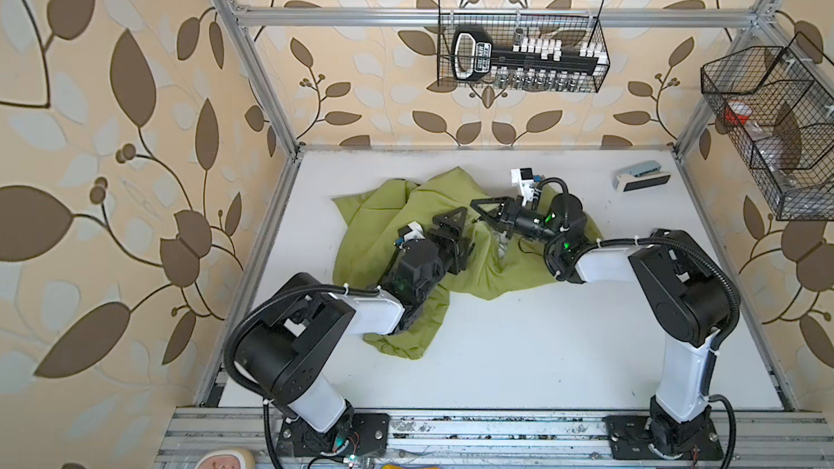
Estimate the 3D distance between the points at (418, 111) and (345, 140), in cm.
26.0
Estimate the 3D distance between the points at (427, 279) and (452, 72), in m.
0.446
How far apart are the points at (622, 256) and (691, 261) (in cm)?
9.1
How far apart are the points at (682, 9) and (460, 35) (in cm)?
52.8
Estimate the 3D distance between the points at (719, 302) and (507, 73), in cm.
58.1
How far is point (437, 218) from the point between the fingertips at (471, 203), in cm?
8.9
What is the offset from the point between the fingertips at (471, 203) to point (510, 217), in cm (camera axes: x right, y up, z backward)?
7.3, -2.5, 7.4
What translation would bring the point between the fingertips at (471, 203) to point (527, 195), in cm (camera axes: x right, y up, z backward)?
11.5, 1.8, 1.3
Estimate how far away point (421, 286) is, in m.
0.720
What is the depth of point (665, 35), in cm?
98.7
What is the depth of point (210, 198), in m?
0.873
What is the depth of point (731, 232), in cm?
105.7
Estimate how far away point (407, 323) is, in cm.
69.3
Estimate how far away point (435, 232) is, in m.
0.800
